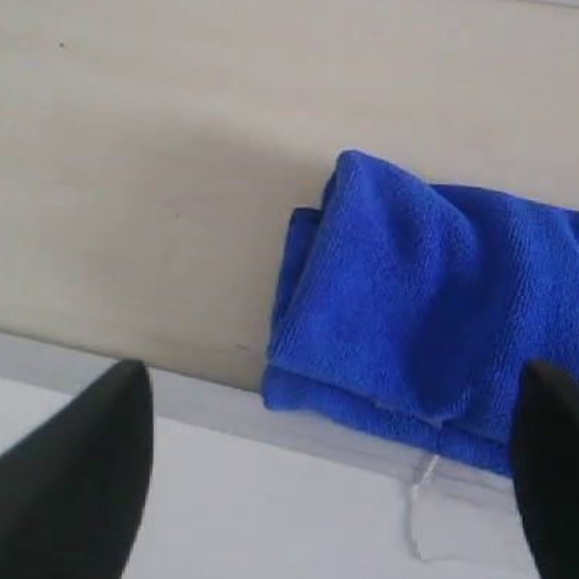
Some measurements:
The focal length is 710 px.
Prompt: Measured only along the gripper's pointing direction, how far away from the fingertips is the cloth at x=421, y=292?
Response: The gripper's remaining advance to be level with the cloth at x=421, y=292 is 9.1 centimetres.

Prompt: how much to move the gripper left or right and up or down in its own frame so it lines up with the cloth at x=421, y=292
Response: To center the cloth at x=421, y=292 on the tool axis, the gripper moves 2.6 centimetres to the right and 2.3 centimetres down.

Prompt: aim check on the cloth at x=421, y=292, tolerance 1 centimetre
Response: No.

